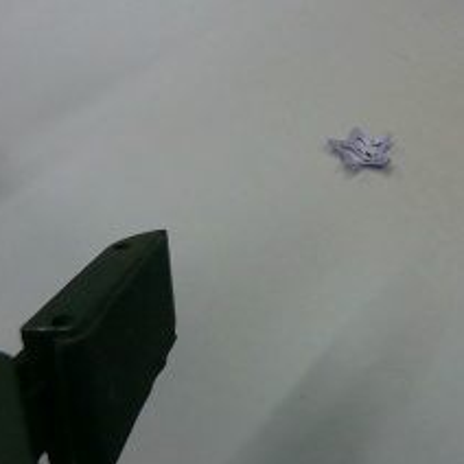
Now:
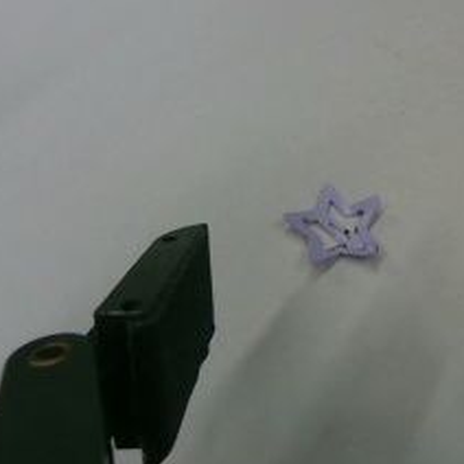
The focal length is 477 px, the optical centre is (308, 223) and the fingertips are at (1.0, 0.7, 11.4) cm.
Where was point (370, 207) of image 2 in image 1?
[385, 140]
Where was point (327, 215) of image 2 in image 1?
[356, 144]
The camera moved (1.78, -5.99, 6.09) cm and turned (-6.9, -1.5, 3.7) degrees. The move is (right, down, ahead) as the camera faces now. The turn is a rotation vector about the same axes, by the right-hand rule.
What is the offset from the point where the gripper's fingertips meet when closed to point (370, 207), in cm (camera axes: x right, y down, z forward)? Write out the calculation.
In image 1: (385, 140)
Lens distortion: small
With the camera's turn undone = (385, 140) rotated by (6.9, 1.5, -3.7) degrees = (393, 73)
Disparity in y = 73 − 207 = -134 px
Pixels from centre = 73 − 223 = -150 px
Depth = (focal length × move down − pixels from centre × move ahead) ÷ disparity = (477 × (-5.99) − (-150) × 6.09) ÷ (-134) = (-2857.23 − (-913.5)) ÷ (-134) = -1943.73 ÷ (-134) = 14.5 cm
Right of the camera = (x − centre x) × depth ÷ focal length = (370 − 308) × 14.5 ÷ 477 = 1.9 cm
Down from the camera = (y − centre y) × depth ÷ focal length = (207 − 223) × 14.5 ÷ 477 = -0.5 cm
Offset = (right, down, depth) − fingertips = (1.9, -0.5, 14.5) − (1.0, 0.7, 11.4) = (0.9, -1.2, 3.1) cm
Between the fingers? no
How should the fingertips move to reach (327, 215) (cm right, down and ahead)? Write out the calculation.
In image 1: (356, 144)
Lens distortion: small
With the camera's turn undone = (356, 144) rotated by (6.9, 1.5, -3.7) degrees = (363, 80)
Disparity in y = 80 − 215 = -135 px
Pixels from centre = 80 − 223 = -143 px
Depth = (focal length × move down − pixels from centre × move ahead) ÷ disparity = (477 × (-5.99) − (-143) × 6.09) ÷ (-135) = (-2857.23 − (-870.87)) ÷ (-135) = -1986.36 ÷ (-135) = 14.7 cm
Right of the camera = (x − centre x) × depth ÷ focal length = (327 − 308) × 14.7 ÷ 477 = 0.6 cm
Down from the camera = (y − centre y) × depth ÷ focal length = (215 − 223) × 14.7 ÷ 477 = -0.2 cm
Offset = (right, down, depth) − fingertips = (0.6, -0.2, 14.7) − (1.0, 0.7, 11.4) = (-0.4, -0.9, 3.3) cm
Between the fingers? no
